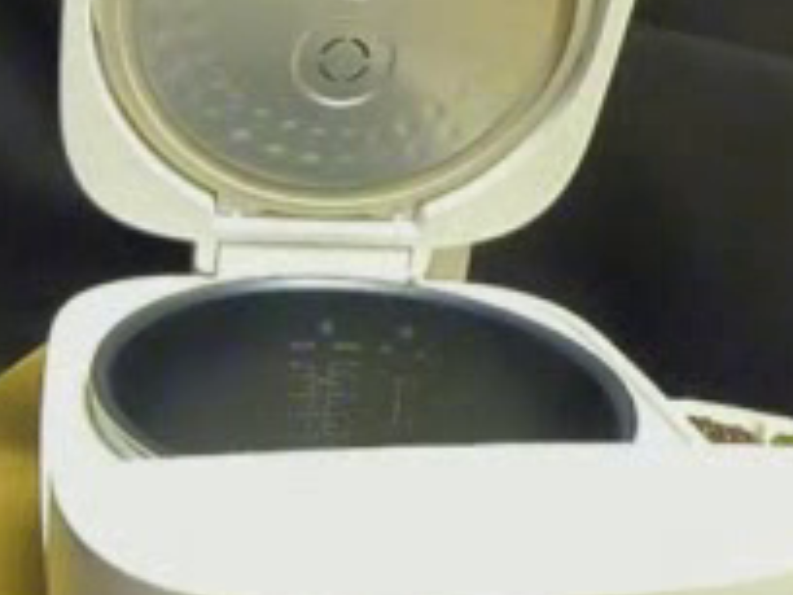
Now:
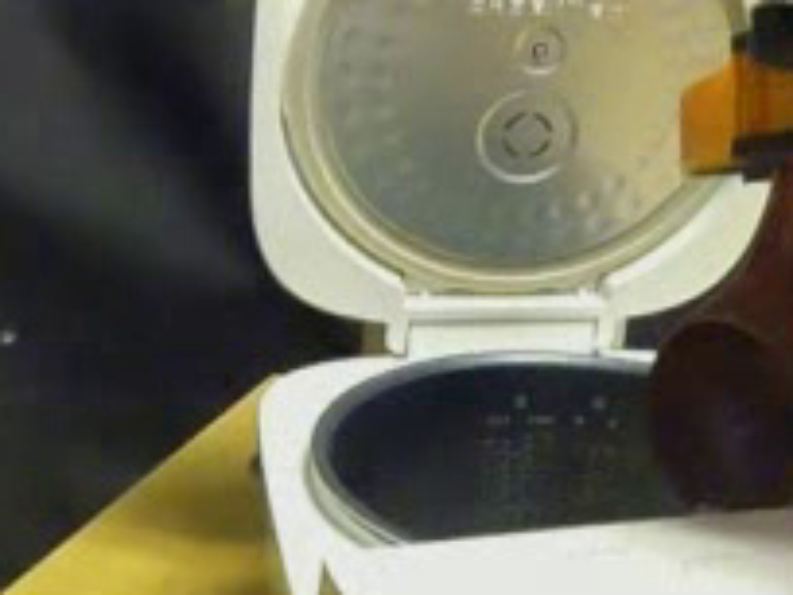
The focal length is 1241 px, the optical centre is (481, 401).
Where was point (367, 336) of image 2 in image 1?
[178, 254]
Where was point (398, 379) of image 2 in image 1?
[196, 298]
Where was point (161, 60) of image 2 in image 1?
out of view
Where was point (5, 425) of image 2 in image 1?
out of view
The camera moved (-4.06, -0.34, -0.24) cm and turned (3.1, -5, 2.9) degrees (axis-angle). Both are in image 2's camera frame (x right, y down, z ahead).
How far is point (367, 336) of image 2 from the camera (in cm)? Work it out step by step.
In image 1: (178, 254)
Lens distortion: too large to triangulate
Depth by eye ≈ 57.5 cm
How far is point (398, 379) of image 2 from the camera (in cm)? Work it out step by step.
In image 1: (196, 298)
Lens distortion: too large to triangulate
Depth by eye ≈ 52.8 cm
